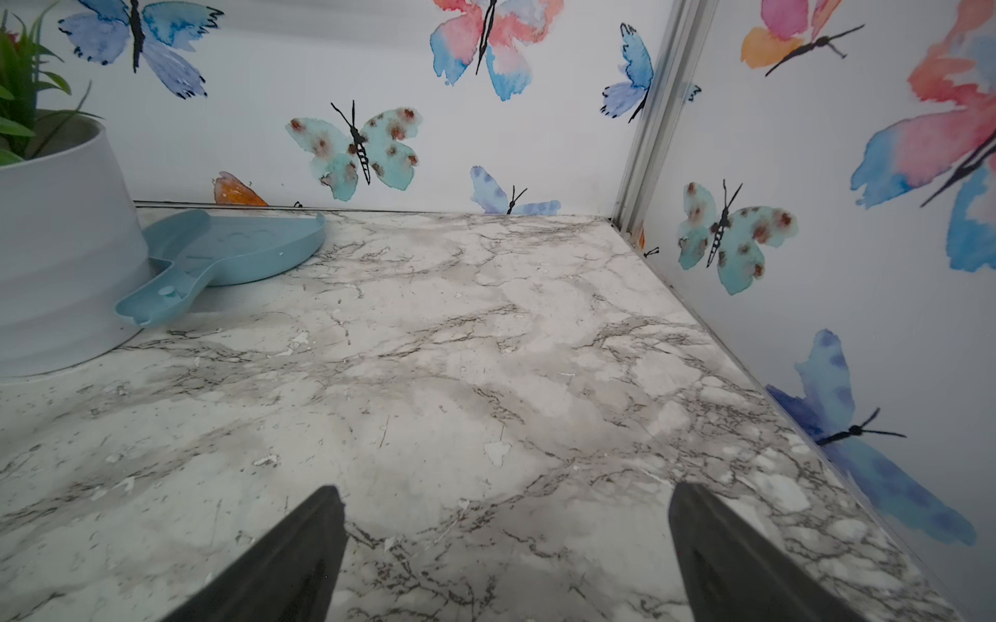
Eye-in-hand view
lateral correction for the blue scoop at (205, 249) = Left
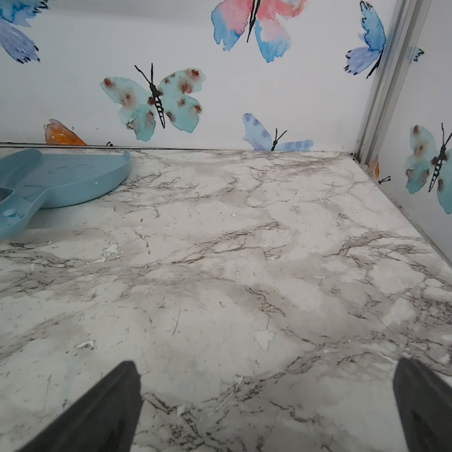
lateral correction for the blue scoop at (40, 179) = Left
